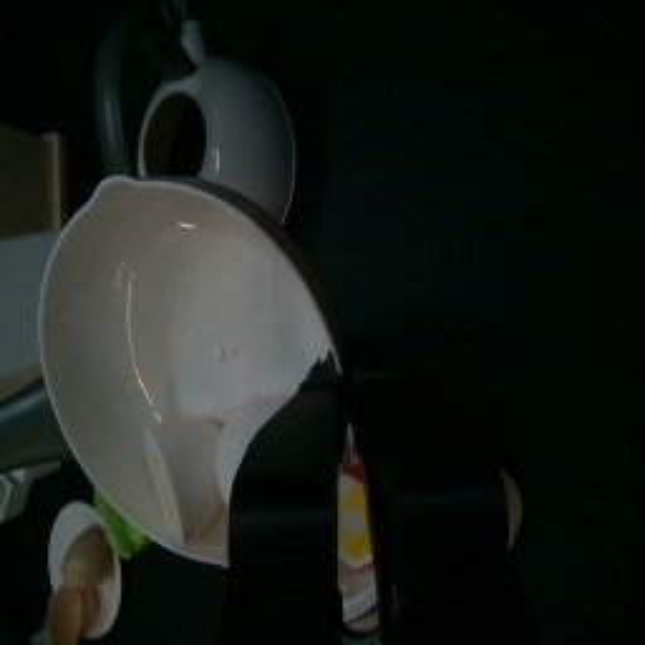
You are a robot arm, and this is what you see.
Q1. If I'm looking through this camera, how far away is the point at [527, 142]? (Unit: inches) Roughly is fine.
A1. 10 in

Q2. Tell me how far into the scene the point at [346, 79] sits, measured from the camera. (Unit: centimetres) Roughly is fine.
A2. 28 cm

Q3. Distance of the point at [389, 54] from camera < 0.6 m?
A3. yep

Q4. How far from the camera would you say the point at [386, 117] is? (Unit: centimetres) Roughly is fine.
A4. 27 cm

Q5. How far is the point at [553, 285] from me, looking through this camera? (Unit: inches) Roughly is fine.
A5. 9 in

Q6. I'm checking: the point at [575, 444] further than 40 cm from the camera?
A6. nope

